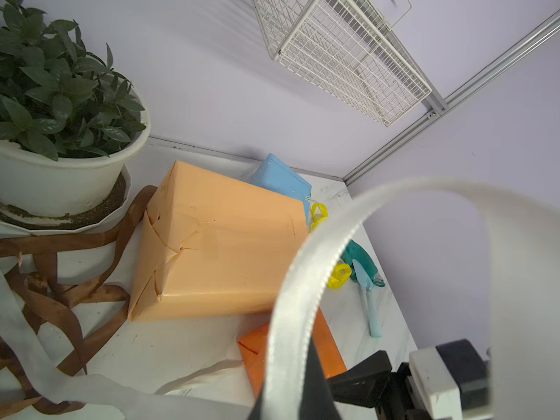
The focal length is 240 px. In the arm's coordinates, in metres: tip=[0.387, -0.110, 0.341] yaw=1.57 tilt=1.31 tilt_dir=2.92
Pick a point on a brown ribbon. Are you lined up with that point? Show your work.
Brown ribbon: pixel (51, 298)
Going straight down, the gripper lands at: (116, 410)
Offset right in the picture ≈ -0.109 m
Offset up in the picture ≈ 0.084 m
Picture right, in the arm's axes = (cos(yaw), sin(yaw)) = (cos(1.57), sin(1.57)) = (0.001, 1.000)
Picture up, in the arm's axes = (-sin(yaw), cos(yaw)) = (-1.000, 0.001)
Move = offset right × picture right + offset up × picture up = -0.109 × (0.001, 1.000) + 0.084 × (-1.000, 0.001) = (-0.084, -0.109) m
Goal = tip + move = (0.387, -0.110) + (-0.084, -0.109) = (0.303, -0.219) m
Length of the move = √((-0.084)² + (-0.109)²) = 0.138 m
Lined up (within 0.02 m)? 0.138 ≥ 0.02, so no
